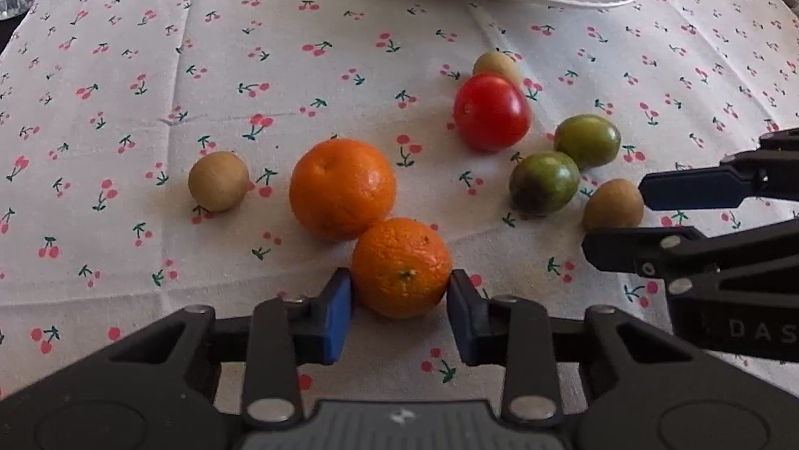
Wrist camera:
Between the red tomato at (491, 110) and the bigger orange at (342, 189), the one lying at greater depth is the red tomato.
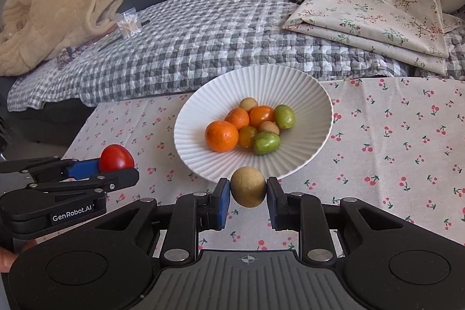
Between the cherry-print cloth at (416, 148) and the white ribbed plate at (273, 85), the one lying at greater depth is the white ribbed plate.
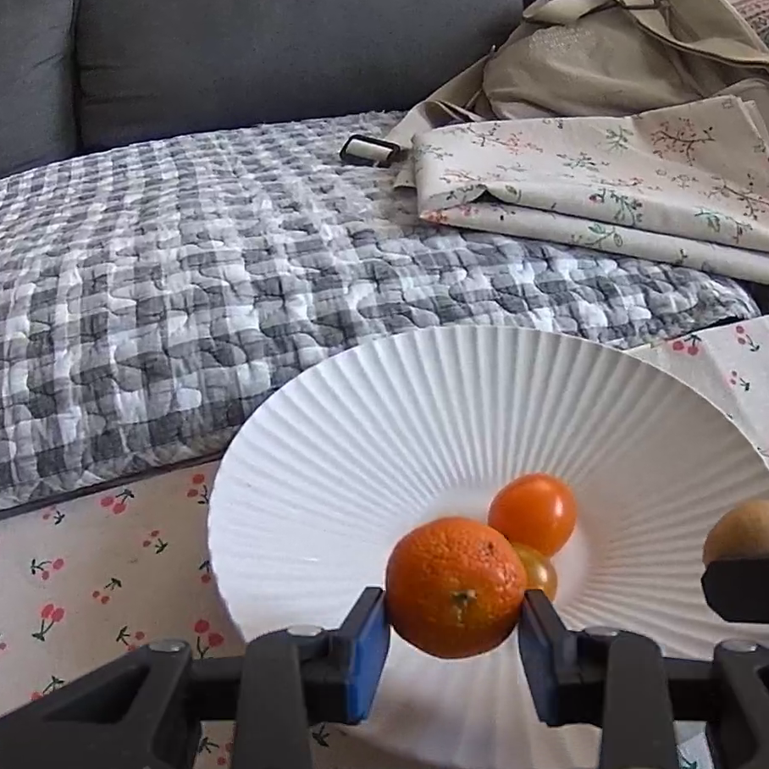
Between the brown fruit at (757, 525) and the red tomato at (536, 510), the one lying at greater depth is the red tomato.
